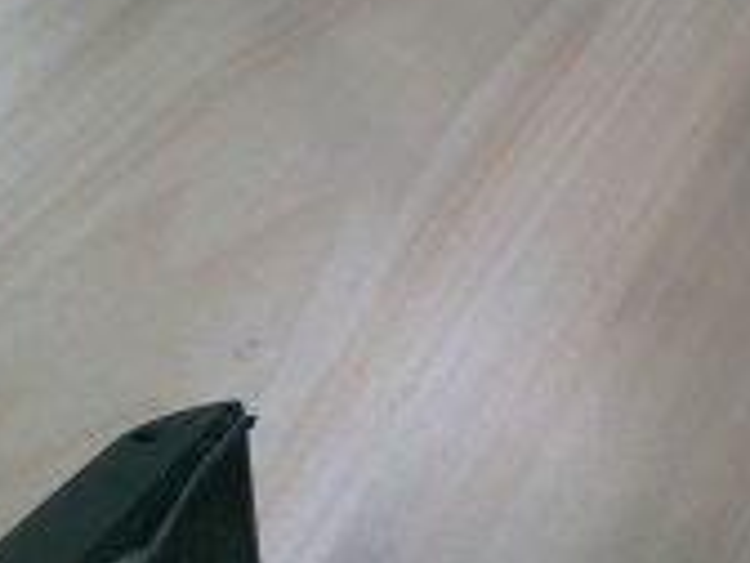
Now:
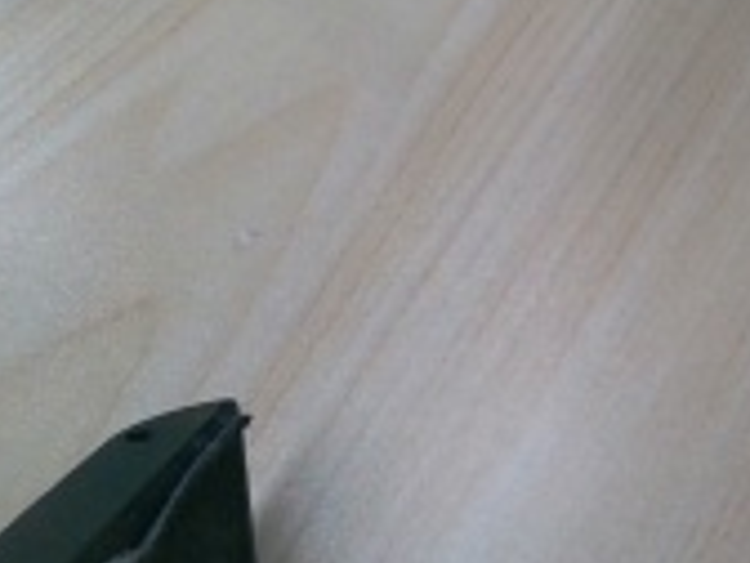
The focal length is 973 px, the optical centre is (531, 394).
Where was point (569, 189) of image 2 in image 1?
[536, 318]
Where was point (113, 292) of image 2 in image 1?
[126, 392]
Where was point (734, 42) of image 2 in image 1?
[694, 179]
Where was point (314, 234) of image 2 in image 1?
[308, 347]
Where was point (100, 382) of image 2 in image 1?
hidden
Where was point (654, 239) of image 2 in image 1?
[607, 372]
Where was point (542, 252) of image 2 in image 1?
[509, 378]
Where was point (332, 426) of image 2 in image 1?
[318, 533]
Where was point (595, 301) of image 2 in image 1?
[552, 429]
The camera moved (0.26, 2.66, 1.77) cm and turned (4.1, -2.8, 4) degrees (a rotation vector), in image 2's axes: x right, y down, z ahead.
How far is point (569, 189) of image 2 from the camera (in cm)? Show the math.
Same point in image 1: (536, 318)
Lens distortion: small
With the camera's turn undone = (536, 318) rotated by (-4.1, 2.8, -4) degrees = (581, 386)
Parallax in y = 386 − 189 = 197 px
Pixels from centre = 386 − 394 = -8 px
Depth = (focal length × move down − pixels from centre × move ahead) ÷ parallax = (973 × 2.66 − (-8) × 1.77) ÷ 197 = (2588.18 − (-14.16)) ÷ 197 = 2602.34 ÷ 197 = 13.2 cm
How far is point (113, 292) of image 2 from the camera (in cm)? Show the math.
Same point in image 1: (126, 392)
Lens distortion: small
With the camera's turn undone = (126, 392) rotated by (-4.1, 2.8, -4) degrees = (183, 487)
Parallax in y = 487 − 292 = 195 px
Pixels from centre = 487 − 394 = 93 px
Depth = (focal length × move down − pixels from centre × move ahead) ÷ parallax = (973 × 2.66 − 93 × 1.77) ÷ 195 = (2588.18 − 164.61) ÷ 195 = 2423.57 ÷ 195 = 12.4 cm
